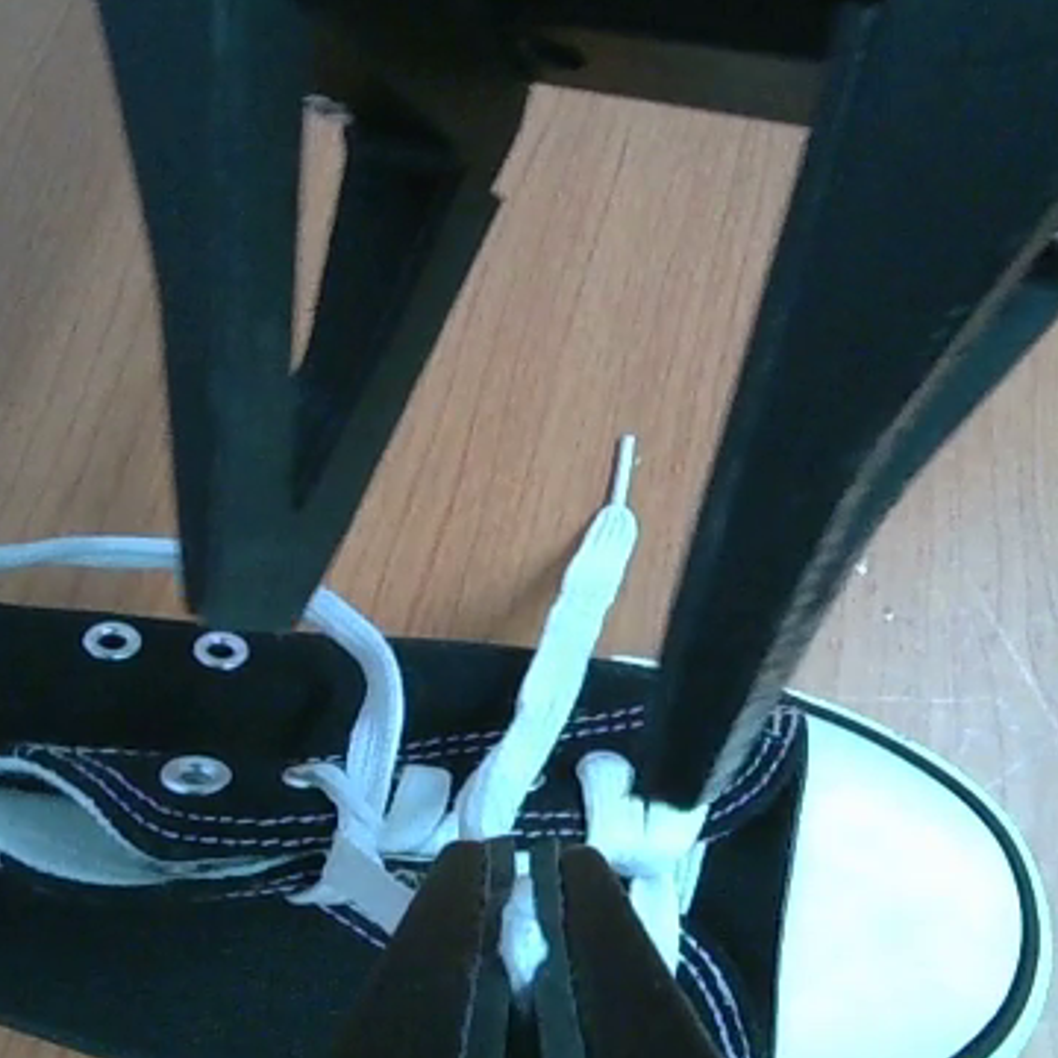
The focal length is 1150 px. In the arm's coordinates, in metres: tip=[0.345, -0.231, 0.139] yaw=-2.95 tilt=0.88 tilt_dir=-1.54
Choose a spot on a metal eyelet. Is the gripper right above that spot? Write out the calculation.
Metal eyelet: pixel (110, 642)
Going straight down, the gripper lands at: (523, 917)
Offset right in the picture ≈ -0.052 m
Offset up in the picture ≈ 0.049 m
Picture right, in the arm's axes = (cos(yaw), sin(yaw)) = (cos(-2.95), sin(-2.95)) = (-0.982, -0.190)
Picture up, in the arm's axes = (-sin(yaw), cos(yaw)) = (0.190, -0.982)
Move = offset right × picture right + offset up × picture up = -0.052 × (-0.982, -0.190) + 0.049 × (0.190, -0.982) = (0.060, -0.038) m
New position = tip + move = (0.345, -0.231) + (0.060, -0.038) = (0.405, -0.269) m
Distance to move = √(0.060² + (-0.038)²) = 0.071 m
Lined up (within 0.02 m)? 0.071 ≥ 0.02, so no
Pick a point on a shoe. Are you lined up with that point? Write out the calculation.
Shoe: pixel (136, 841)
Going straight down, the gripper lands at: (523, 917)
Offset right in the picture ≈ -0.040 m
Offset up in the picture ≈ 0.014 m
Picture right, in the arm's axes = (cos(yaw), sin(yaw)) = (cos(-2.95), sin(-2.95)) = (-0.982, -0.190)
Picture up, in the arm's axes = (-sin(yaw), cos(yaw)) = (0.190, -0.982)
Move = offset right × picture right + offset up × picture up = -0.040 × (-0.982, -0.190) + 0.014 × (0.190, -0.982) = (0.042, -0.006) m
New position = tip + move = (0.345, -0.231) + (0.042, -0.006) = (0.387, -0.237) m
Distance to move = √(0.042² + (-0.006)²) = 0.042 m
Lined up (within 0.02 m)? 0.042 ≥ 0.02, so no
